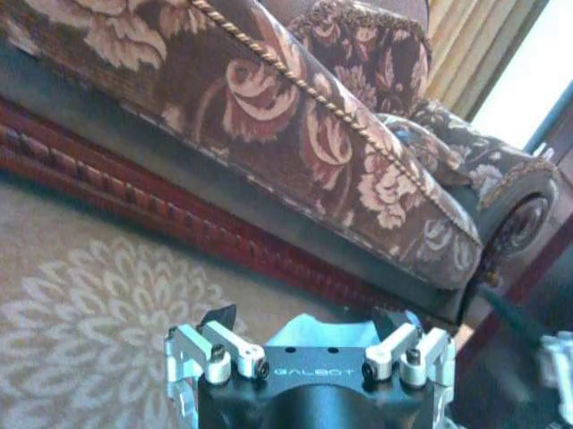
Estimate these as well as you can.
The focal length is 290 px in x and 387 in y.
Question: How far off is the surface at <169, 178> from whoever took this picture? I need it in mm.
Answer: Around 585 millimeters.

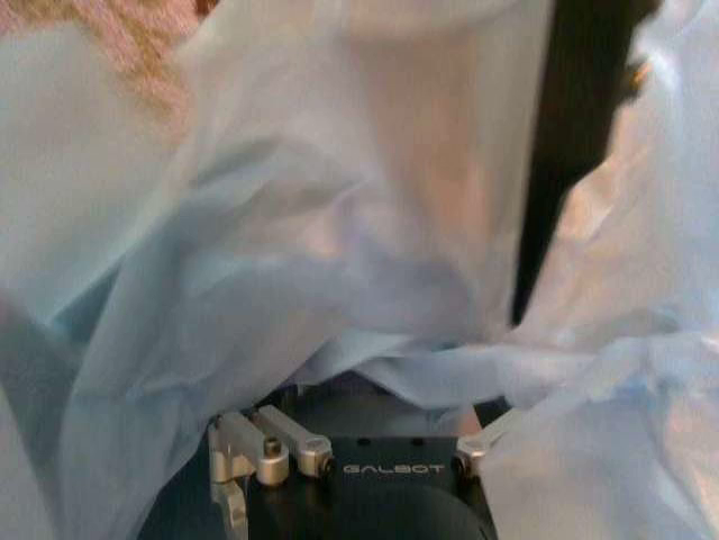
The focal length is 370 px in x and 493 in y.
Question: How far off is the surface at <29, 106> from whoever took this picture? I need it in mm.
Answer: Around 284 millimeters.

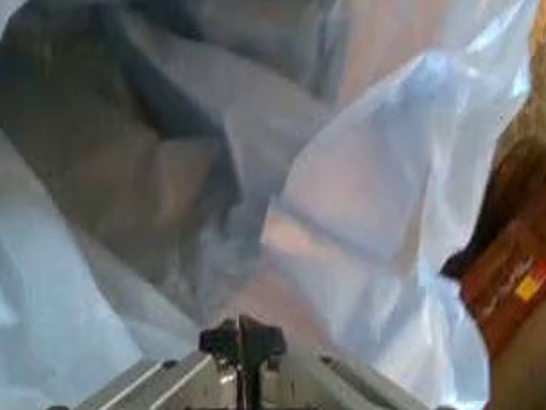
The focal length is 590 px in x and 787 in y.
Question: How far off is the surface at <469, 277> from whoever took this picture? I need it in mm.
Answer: Around 826 millimeters.

